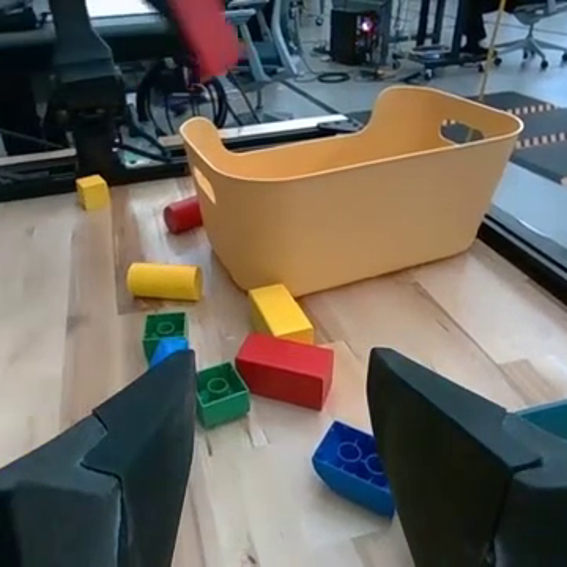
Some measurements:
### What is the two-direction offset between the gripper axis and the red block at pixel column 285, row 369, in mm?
24 right, 109 down

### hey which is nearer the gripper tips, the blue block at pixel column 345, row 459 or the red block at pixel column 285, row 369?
blue block

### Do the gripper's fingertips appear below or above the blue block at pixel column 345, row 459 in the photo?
above

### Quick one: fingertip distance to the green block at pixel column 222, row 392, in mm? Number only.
224

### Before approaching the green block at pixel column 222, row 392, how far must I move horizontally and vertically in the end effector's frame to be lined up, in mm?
17 left, 123 down

